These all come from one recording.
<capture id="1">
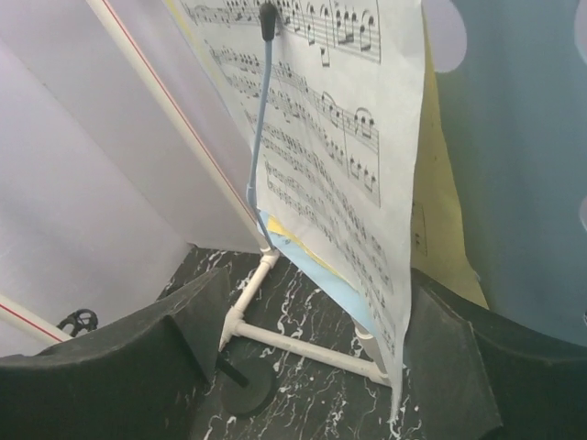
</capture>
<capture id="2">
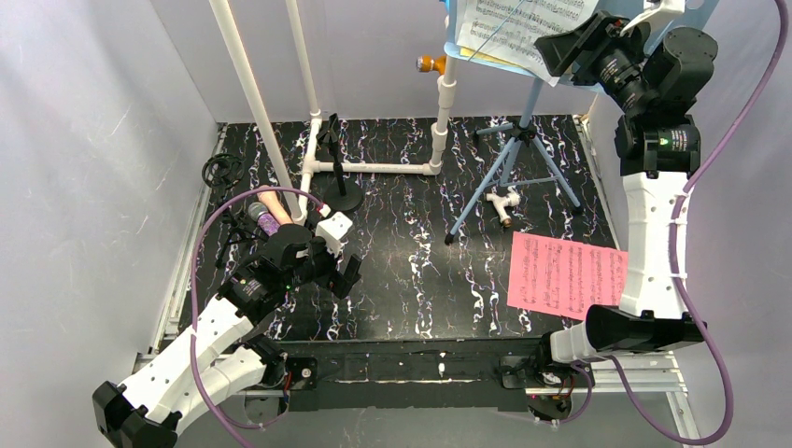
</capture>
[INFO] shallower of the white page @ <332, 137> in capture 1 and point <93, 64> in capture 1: The white page @ <332, 137> in capture 1
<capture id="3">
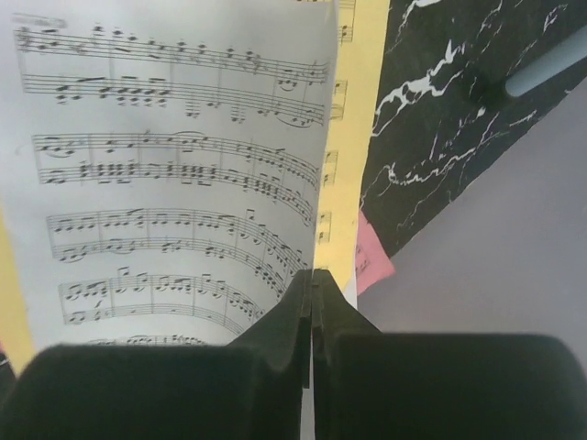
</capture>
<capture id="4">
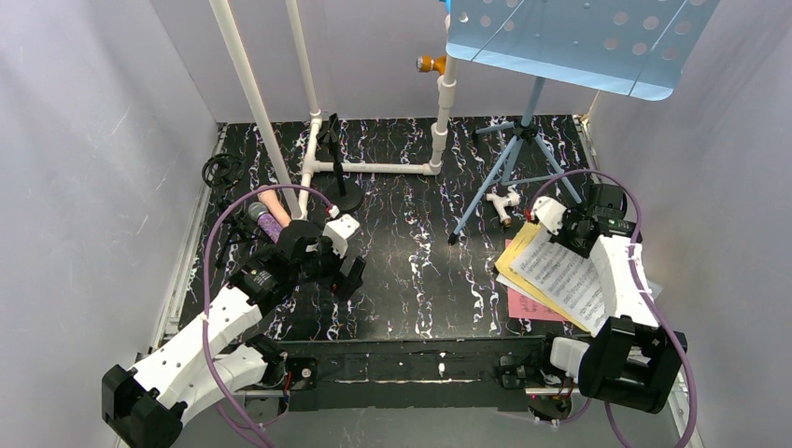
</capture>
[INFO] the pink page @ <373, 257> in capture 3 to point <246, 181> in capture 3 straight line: 0.148 meters
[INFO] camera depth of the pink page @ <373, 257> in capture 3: 0.306 meters
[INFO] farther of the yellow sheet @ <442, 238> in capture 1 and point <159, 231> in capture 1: Point <159, 231> in capture 1
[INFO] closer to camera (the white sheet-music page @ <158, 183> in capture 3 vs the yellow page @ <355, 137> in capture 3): The white sheet-music page
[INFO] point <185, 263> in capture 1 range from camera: 1.084 meters
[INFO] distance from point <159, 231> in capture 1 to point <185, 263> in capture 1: 0.112 meters
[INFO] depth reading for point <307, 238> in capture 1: 0.275 meters
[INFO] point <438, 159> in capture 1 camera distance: 0.111 meters
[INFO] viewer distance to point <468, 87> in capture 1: 0.092 meters
